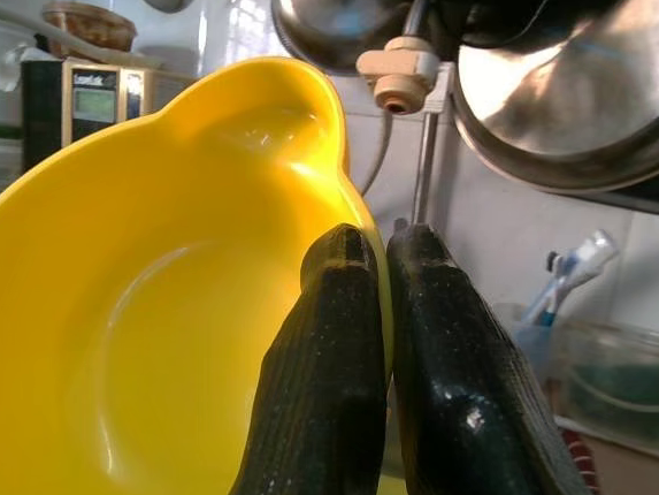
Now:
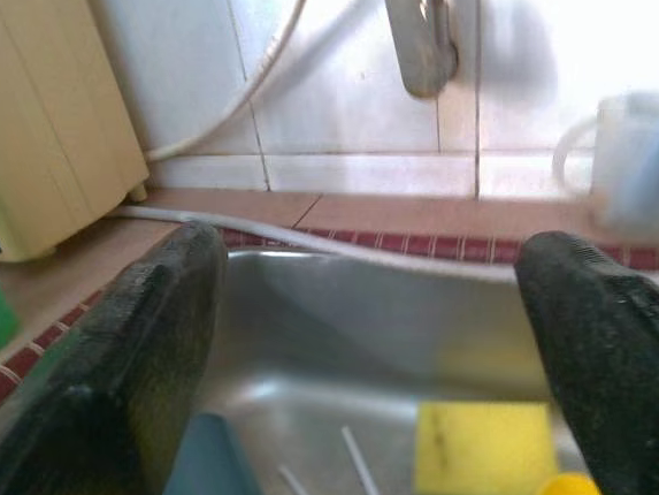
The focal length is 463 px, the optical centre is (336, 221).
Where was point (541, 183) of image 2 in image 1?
hidden
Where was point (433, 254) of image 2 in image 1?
hidden
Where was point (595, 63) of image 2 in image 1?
[499, 282]
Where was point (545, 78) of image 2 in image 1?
hidden
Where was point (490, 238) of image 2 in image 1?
hidden
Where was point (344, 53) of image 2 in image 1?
hidden
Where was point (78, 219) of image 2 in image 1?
hidden
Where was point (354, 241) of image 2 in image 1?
hidden
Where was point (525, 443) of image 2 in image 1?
out of view
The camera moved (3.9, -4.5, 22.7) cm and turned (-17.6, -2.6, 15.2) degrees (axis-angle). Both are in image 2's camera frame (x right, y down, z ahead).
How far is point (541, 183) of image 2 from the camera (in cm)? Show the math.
Match in image 1: hidden, so can't triangulate
Depth ≈ 34.7 cm
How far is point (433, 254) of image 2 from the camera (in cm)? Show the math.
Match in image 1: hidden, so can't triangulate
Depth ≈ 31.4 cm
